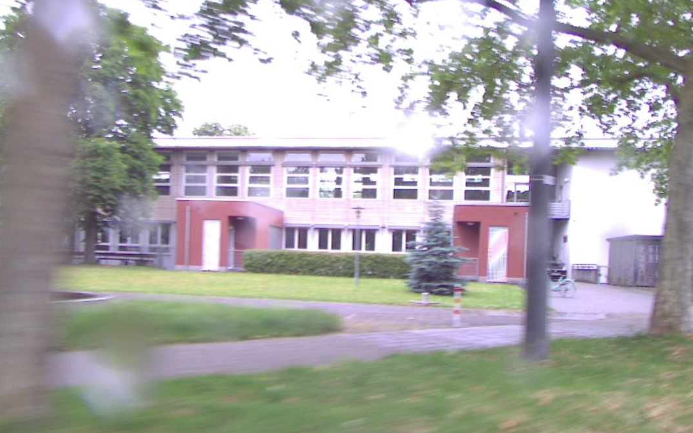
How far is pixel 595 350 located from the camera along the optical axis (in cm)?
1012

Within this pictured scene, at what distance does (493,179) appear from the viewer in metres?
41.5

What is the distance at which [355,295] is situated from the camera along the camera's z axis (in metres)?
22.8

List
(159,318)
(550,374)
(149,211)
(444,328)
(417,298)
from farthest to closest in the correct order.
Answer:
(149,211), (417,298), (444,328), (159,318), (550,374)

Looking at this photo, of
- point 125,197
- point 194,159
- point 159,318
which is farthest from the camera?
point 194,159

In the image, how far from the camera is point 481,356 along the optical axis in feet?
31.3

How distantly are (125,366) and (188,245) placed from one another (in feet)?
95.5

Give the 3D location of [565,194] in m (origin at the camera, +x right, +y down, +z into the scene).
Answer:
(14.17, -1.31, 42.63)

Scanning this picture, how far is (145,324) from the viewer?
10192mm

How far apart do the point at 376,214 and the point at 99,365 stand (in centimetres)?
3531

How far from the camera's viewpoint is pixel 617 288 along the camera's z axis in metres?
30.6

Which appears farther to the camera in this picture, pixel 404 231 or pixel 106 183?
pixel 404 231

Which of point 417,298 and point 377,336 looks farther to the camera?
point 417,298

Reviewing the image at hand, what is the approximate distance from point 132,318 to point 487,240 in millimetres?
25727

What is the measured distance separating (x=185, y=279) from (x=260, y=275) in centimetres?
367

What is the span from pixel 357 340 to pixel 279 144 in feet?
109

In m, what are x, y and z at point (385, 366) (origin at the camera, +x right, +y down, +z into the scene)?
(0.49, 1.83, 8.10)

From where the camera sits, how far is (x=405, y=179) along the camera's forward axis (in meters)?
52.2

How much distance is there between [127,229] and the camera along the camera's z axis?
4171cm

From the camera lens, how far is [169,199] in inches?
1756

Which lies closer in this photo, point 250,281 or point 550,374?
point 550,374

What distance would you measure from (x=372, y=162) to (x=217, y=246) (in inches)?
481

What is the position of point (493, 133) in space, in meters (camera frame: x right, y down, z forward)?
(4.60, -2.49, 20.77)
